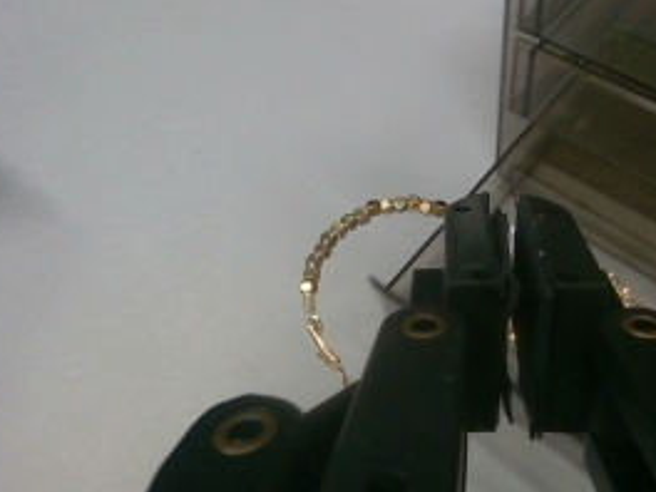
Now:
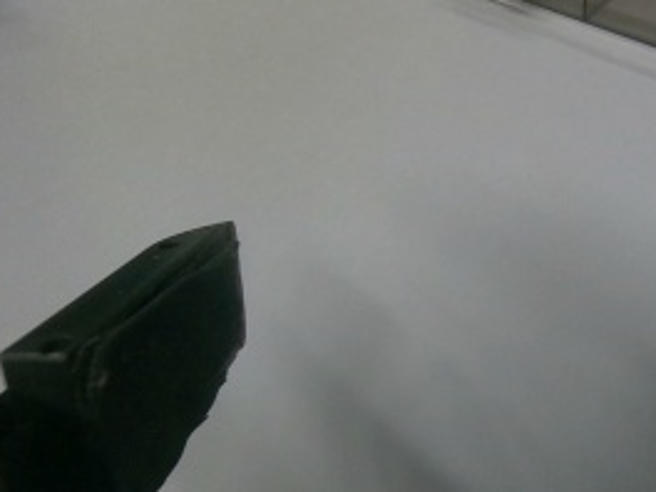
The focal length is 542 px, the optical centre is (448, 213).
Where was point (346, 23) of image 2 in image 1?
out of view
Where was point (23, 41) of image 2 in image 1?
out of view
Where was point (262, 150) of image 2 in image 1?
out of view
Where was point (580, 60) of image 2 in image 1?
out of view
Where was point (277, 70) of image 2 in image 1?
out of view
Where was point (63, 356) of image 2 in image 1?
on the gripper
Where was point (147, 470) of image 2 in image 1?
on the gripper
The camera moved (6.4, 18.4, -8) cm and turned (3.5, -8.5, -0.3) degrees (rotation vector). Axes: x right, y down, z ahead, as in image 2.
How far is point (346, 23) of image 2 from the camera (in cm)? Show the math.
Same point in image 1: out of view, so can't triangulate
Depth by eye: about 21.5 cm
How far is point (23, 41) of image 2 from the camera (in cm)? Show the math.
Same point in image 1: out of view, so can't triangulate
Depth by eye: about 25.1 cm
